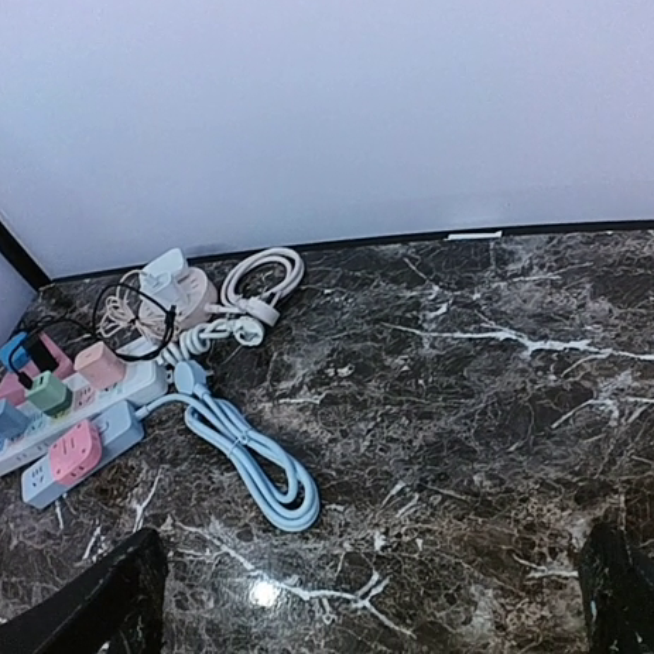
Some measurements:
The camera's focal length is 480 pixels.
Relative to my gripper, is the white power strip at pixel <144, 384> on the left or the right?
left
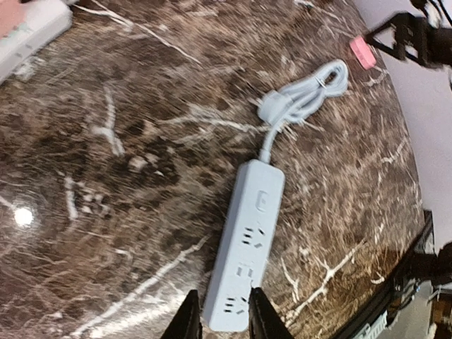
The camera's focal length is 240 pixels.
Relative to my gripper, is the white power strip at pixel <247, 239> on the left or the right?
right
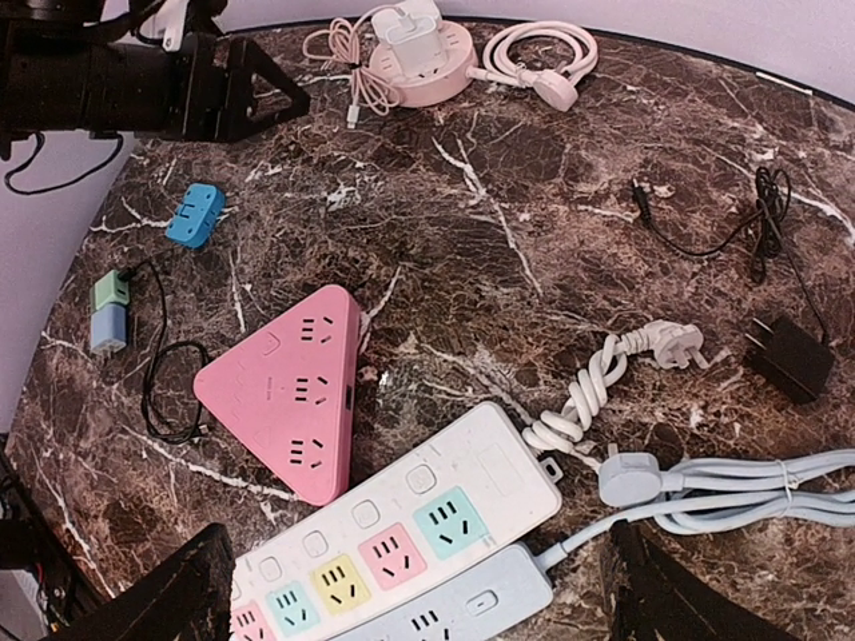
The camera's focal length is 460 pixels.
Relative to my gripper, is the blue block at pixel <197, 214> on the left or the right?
left
